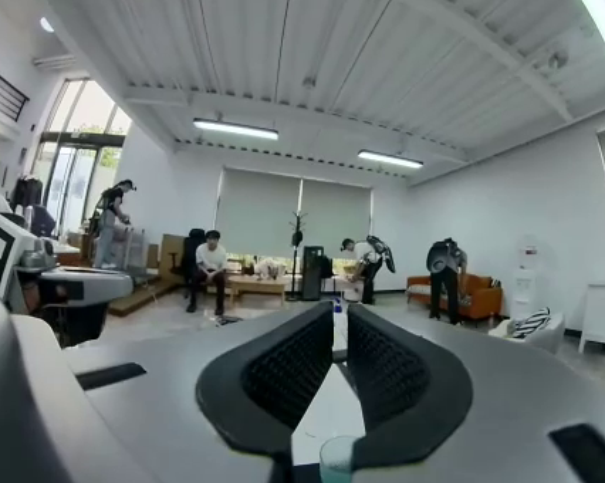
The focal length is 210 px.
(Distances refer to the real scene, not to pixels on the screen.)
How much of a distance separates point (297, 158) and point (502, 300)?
15.367ft

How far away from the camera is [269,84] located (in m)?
2.07

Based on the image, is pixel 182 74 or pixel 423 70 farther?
pixel 182 74

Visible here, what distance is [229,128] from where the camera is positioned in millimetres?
2617

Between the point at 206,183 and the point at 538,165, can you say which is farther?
the point at 206,183

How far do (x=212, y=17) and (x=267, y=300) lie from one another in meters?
4.14

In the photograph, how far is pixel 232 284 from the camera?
11.497 feet

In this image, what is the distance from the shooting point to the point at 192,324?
8.745 ft

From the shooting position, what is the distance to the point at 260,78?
1983 mm

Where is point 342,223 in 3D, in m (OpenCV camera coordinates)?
(0.925, -0.395, 4.869)

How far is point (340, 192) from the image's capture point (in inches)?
189.80

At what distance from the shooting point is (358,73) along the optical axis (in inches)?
66.41

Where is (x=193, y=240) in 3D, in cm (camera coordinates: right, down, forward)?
(-211.0, 3.6, 409.9)

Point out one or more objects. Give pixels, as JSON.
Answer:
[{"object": "green cup", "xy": [334, 465]}]

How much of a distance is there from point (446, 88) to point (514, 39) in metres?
0.90

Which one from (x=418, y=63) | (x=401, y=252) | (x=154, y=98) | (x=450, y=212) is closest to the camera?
(x=418, y=63)

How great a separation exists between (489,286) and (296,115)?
12.502ft

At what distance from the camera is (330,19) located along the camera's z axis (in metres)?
1.12
